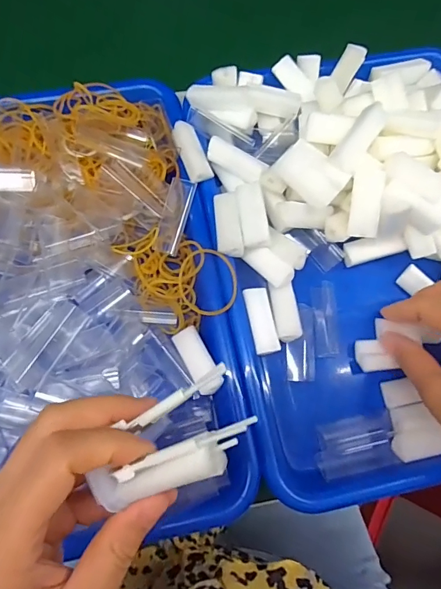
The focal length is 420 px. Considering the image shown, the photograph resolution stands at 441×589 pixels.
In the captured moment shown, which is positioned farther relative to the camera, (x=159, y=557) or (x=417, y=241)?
(x=159, y=557)

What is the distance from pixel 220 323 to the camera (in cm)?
28.5

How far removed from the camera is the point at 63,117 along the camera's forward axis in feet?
1.032

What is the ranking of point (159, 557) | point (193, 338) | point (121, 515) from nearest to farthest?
point (121, 515), point (193, 338), point (159, 557)

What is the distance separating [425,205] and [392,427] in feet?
0.509

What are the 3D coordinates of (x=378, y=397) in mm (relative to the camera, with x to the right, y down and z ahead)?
(112, 73, 301)

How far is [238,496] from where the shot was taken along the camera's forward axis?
25.8 centimetres

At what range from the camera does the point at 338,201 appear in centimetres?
31.0

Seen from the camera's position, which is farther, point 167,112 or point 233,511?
point 167,112

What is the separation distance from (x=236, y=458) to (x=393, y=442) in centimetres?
10.9

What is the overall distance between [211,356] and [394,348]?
123 mm

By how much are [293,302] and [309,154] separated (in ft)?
0.337

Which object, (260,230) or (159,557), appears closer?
(260,230)

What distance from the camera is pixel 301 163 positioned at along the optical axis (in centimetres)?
28.5

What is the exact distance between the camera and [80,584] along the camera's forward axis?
6.58 inches

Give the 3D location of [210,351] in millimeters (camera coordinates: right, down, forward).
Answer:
(-7, 38, 283)

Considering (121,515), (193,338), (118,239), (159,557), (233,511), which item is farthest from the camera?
(159,557)

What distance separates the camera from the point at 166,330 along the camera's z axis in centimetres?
30.0

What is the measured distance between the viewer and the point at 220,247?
11.30 inches

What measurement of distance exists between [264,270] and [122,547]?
18.6cm

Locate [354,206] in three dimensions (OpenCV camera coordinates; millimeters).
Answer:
(94, -62, 291)

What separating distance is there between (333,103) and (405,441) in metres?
0.244

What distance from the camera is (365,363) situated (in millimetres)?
295
